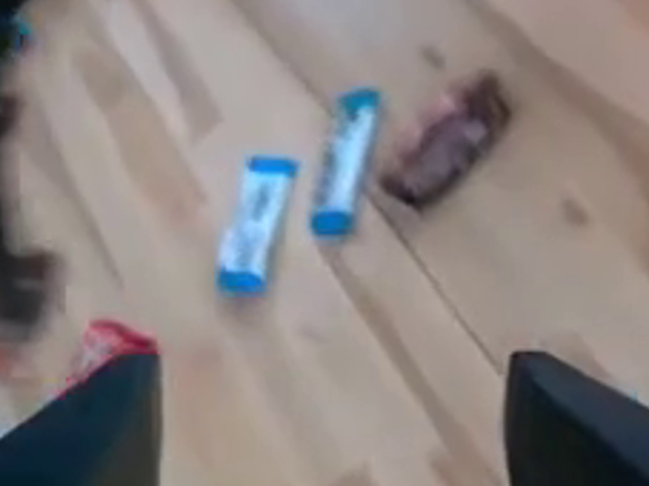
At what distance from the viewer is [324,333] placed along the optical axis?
54.7 centimetres

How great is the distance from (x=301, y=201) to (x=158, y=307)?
0.404ft

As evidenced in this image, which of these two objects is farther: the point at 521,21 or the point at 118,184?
the point at 118,184

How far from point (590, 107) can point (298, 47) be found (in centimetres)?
21.0

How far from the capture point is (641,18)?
0.510 meters

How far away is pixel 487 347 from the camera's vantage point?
494 millimetres

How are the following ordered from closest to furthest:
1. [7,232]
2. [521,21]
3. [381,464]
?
[7,232]
[381,464]
[521,21]

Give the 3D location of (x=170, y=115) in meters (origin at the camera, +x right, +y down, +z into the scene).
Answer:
(-0.114, -0.093, 0.672)

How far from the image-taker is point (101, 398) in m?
0.089

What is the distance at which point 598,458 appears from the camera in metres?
0.085

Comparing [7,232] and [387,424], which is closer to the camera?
[7,232]

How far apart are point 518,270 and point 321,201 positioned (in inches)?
5.17

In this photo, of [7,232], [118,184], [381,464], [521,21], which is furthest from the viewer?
[118,184]

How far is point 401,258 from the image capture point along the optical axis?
0.538 metres

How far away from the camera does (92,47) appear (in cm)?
74.5

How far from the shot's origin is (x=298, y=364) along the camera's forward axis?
0.549m

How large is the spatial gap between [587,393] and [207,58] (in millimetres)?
605

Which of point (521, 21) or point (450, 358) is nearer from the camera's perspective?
point (450, 358)

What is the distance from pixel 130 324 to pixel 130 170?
12.0 cm

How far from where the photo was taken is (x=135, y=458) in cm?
8.6

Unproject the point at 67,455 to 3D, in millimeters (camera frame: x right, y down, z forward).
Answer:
(-21, 18, 76)

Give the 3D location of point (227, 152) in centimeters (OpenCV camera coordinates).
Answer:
(-6.7, -6.1, 63.1)

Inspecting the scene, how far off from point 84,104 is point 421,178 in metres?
0.324
